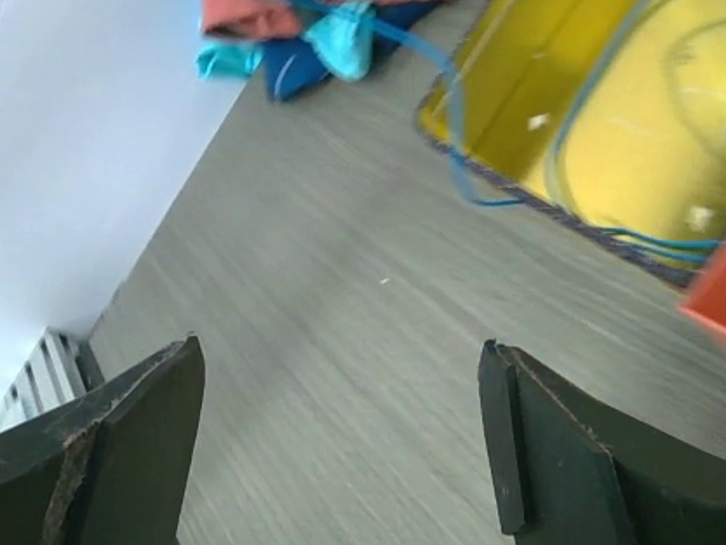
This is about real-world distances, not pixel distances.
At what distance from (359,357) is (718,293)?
20.5 centimetres

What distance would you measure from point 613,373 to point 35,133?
1.684ft

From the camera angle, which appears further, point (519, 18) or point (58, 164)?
point (58, 164)

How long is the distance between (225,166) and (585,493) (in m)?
0.501

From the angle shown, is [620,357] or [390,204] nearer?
[620,357]

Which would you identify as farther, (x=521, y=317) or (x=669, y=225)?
(x=521, y=317)

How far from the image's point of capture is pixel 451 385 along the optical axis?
337mm

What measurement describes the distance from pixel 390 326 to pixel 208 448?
161 mm

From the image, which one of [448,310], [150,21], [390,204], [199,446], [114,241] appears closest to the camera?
[448,310]

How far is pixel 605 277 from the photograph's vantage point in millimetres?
304

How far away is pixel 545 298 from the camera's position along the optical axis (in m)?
0.320

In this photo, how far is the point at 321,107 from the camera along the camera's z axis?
1.628 feet

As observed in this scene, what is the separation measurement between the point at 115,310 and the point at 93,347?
0.040m

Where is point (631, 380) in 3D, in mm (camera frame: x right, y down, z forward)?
(110, 44, 280)

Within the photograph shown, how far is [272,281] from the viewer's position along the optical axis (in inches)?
18.22

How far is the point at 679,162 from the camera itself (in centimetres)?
29.6

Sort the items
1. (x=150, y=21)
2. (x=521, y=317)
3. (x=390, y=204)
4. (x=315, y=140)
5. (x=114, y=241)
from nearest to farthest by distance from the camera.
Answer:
(x=521, y=317) < (x=390, y=204) < (x=315, y=140) < (x=150, y=21) < (x=114, y=241)

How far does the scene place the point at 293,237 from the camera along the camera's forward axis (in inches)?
18.28

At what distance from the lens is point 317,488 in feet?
1.220

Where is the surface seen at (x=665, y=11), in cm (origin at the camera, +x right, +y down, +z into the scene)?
(14.5, -12.5, 32.8)

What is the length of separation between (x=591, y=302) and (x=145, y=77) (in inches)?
18.22

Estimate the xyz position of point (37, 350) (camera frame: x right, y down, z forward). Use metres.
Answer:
(-0.324, 0.078, 0.671)

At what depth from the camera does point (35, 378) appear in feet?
2.139
